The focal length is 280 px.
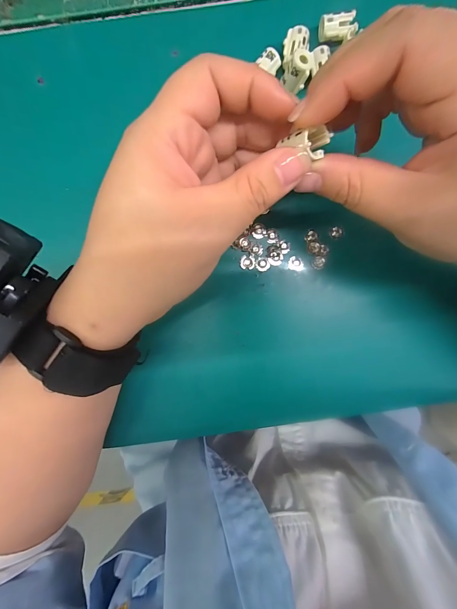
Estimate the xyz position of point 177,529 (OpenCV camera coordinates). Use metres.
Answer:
(-0.032, 0.142, 0.179)

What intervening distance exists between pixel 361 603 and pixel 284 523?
5.1 centimetres

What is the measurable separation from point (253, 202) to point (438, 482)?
8.34 inches

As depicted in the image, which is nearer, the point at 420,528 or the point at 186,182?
the point at 186,182

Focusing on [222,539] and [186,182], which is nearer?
[186,182]

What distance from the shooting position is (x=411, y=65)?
0.090m

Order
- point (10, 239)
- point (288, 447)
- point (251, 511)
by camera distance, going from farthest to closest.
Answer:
point (288, 447) > point (251, 511) > point (10, 239)

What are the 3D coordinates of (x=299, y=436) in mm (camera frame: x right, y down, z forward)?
(71, 131, 282)

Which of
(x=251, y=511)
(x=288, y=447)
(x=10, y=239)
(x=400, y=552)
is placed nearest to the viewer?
(x=10, y=239)

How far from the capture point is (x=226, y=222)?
4.52 inches

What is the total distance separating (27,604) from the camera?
0.158 metres

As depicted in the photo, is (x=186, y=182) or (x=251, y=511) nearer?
(x=186, y=182)

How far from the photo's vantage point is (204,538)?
17.0 cm

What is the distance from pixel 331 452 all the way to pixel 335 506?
0.062 m

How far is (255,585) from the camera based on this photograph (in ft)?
0.489

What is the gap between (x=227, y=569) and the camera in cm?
15.6

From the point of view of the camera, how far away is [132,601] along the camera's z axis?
161mm

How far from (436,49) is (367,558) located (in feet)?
0.799

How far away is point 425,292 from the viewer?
8.34 inches

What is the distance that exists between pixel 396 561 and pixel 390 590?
0.061ft

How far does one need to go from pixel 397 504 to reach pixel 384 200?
18.3 cm

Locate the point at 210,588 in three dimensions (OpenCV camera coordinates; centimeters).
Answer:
(-0.9, 14.8, 14.8)

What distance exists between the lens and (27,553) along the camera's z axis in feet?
0.571
